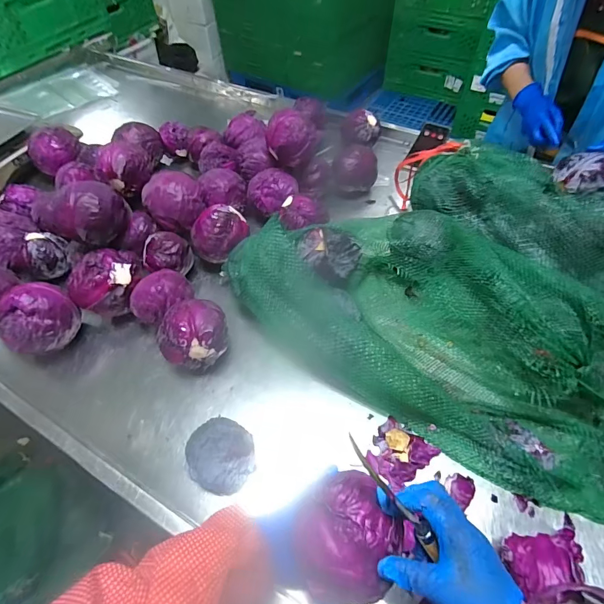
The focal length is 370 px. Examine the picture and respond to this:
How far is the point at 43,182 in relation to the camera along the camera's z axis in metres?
1.04

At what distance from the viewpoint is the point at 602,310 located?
1.754ft

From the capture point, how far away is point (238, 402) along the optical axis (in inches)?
25.21

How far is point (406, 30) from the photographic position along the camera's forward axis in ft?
6.53

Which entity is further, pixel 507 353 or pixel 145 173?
pixel 145 173

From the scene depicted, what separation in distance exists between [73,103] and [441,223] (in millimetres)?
1217

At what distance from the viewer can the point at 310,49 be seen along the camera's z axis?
2124 millimetres

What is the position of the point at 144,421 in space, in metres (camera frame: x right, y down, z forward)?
(-0.263, 0.199, 0.621)

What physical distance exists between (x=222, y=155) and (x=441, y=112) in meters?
1.81

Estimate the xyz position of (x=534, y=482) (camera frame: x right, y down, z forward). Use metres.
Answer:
(0.329, 0.255, 0.527)

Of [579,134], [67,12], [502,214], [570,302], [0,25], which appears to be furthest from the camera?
[67,12]

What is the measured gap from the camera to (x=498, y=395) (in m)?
0.62

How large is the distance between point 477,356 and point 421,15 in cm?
202.1

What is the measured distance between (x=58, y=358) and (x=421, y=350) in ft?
2.20

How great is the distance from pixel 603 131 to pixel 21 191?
1.28 metres

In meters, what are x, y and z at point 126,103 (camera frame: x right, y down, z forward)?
(-0.591, -0.668, 1.255)

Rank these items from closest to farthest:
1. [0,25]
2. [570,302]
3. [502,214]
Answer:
[570,302]
[502,214]
[0,25]

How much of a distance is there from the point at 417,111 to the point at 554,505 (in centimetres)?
221.5

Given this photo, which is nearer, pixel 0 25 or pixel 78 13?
pixel 0 25

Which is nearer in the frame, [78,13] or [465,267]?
[465,267]

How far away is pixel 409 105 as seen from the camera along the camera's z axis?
220.7cm

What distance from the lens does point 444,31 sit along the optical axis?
1929 mm

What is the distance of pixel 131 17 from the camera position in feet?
5.85
